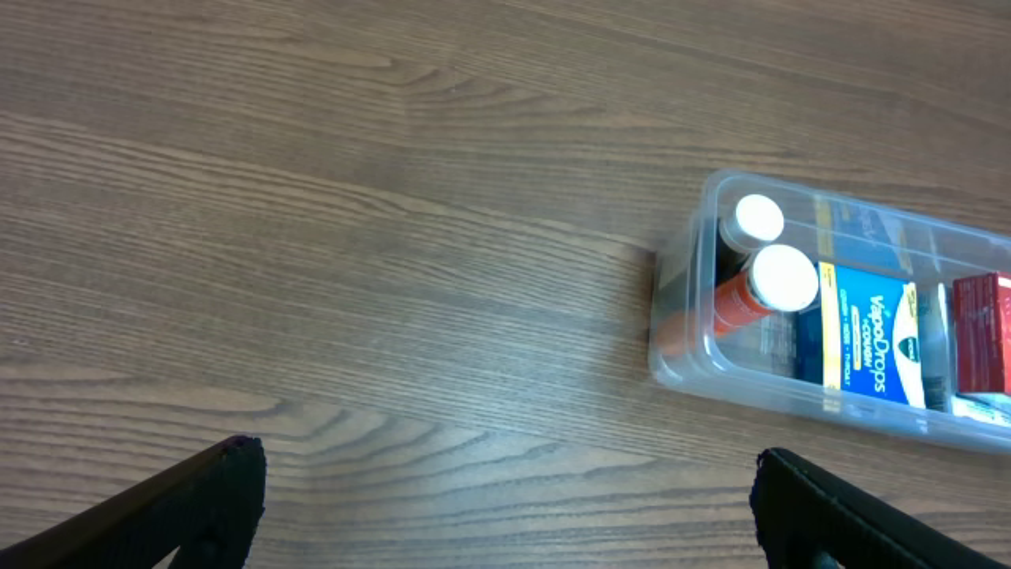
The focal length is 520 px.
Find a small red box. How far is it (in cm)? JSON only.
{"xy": [981, 294], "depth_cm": 35.7}
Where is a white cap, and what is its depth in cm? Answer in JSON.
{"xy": [781, 274], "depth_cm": 25.4}
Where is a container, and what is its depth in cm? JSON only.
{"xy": [735, 369], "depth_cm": 27.7}
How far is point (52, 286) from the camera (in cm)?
32.5
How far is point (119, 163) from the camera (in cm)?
35.8
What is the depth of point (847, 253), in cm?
37.4
